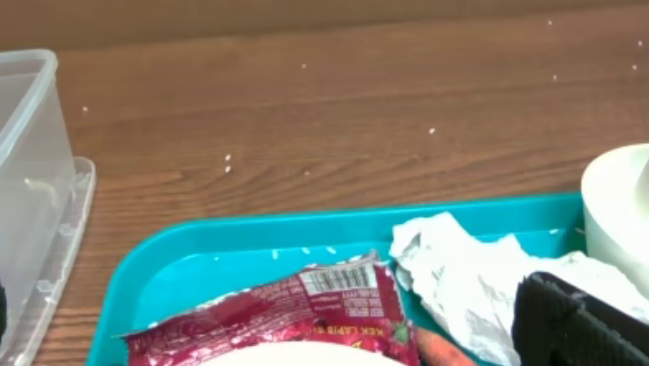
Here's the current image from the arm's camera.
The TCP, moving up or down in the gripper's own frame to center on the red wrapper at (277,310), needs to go 128 mm down.
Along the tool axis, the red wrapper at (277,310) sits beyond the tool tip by 115 mm.
